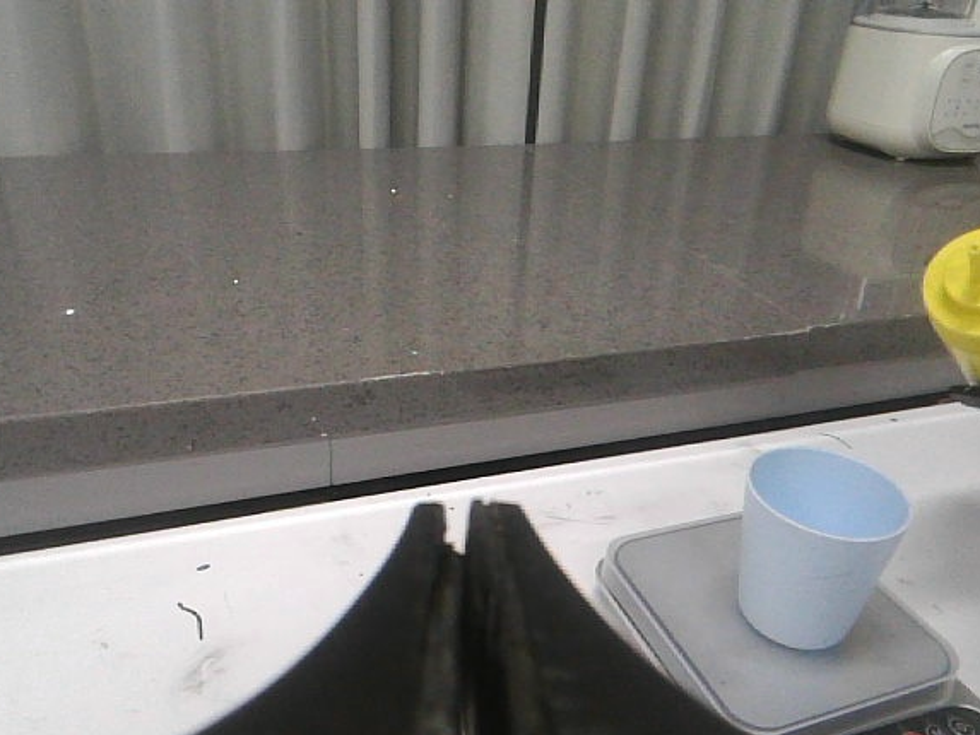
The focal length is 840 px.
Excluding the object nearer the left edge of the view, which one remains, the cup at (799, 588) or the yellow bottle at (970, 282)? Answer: The yellow bottle.
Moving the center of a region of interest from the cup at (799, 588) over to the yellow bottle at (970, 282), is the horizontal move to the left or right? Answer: Right.
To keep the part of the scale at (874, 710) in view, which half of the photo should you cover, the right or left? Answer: Left.
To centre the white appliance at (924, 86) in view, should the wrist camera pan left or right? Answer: Right.
